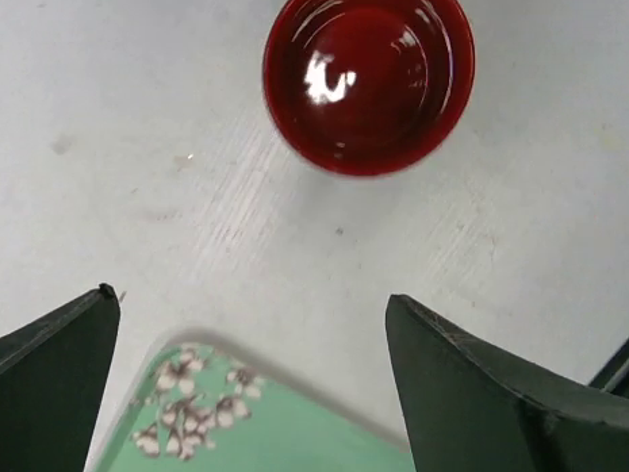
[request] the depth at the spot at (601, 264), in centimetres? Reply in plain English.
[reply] Looks like 39.3 centimetres.
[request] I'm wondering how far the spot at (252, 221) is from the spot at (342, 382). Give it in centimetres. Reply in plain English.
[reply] About 14.8 centimetres, straight-line.
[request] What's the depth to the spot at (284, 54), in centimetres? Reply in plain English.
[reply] 28.2 centimetres.
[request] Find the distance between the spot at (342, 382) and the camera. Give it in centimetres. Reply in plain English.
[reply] Around 42.8 centimetres.
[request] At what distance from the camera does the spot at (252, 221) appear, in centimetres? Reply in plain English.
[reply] It's about 40.1 centimetres away.
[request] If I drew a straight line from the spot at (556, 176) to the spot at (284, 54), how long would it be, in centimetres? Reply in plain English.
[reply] Estimated: 21.3 centimetres.
